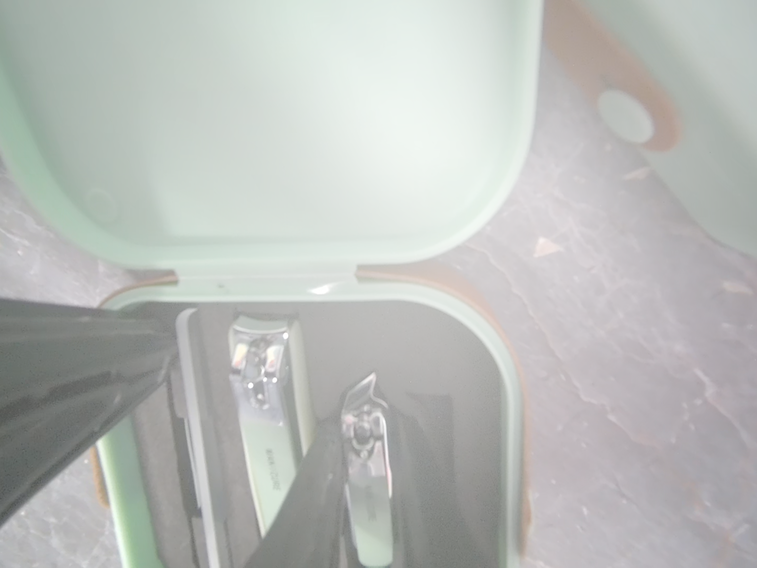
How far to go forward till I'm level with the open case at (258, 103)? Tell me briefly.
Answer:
11 millimeters more.
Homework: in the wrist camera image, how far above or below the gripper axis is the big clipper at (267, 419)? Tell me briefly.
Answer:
12 millimeters up relative to the gripper axis.
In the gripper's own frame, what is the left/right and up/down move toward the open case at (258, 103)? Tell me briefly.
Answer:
Just 23 millimeters to the left and 80 millimeters up.
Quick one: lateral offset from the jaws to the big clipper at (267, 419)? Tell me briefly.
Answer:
It's 27 millimeters to the left.
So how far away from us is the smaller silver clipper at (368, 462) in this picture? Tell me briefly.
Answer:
Its depth is about 89 millimeters.
